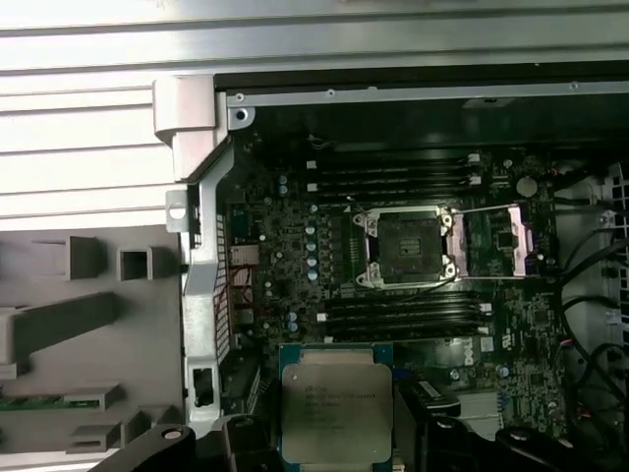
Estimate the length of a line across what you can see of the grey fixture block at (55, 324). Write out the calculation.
True span ≈ 3.0 cm
Endpoints: (51, 302), (60, 342)
Apparent span = √((60 − 51)² + (342 − 302)²) = 41 px
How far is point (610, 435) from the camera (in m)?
0.353
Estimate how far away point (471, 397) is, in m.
0.354
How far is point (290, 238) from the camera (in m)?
0.359
